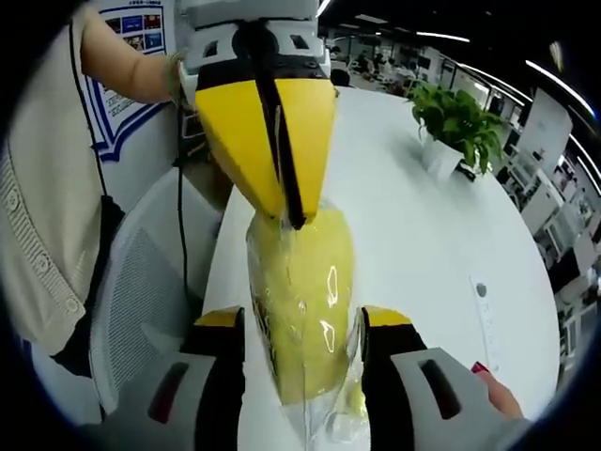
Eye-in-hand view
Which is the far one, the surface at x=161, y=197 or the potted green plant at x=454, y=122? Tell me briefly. The potted green plant at x=454, y=122, I'd say.
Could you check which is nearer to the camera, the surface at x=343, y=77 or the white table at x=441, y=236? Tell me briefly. The closer one is the white table at x=441, y=236.
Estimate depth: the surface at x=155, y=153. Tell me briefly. Maybe 57.6 inches.
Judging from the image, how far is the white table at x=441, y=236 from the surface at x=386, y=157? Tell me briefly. Estimated: 13.3 inches.
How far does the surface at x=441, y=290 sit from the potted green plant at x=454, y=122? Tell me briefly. That's roughly 17.6 inches.
